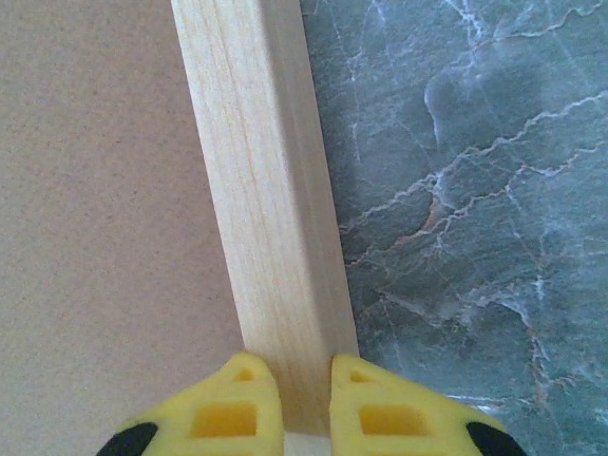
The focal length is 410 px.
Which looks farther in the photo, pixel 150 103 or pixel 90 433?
pixel 90 433

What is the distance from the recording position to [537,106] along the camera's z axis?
0.275 ft

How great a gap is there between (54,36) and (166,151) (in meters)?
0.05

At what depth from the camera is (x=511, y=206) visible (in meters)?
0.09

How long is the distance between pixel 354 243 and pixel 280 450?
5.4cm

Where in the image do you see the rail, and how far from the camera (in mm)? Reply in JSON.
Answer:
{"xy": [259, 163], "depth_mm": 82}

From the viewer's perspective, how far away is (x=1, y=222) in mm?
140

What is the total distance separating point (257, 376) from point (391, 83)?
69 millimetres

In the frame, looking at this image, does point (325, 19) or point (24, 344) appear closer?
point (325, 19)

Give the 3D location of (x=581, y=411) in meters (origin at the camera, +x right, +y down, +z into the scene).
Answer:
(0.064, 0.042, 0.094)

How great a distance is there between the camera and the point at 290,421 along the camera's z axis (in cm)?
9.3

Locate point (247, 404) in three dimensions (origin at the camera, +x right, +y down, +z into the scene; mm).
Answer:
(-10, 31, 72)

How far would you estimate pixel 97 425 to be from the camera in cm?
15.1

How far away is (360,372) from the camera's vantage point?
83mm

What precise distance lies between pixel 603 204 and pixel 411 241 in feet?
0.13

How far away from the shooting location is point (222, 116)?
8.3cm

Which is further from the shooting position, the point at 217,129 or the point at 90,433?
the point at 90,433

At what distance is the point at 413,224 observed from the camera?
0.322 ft
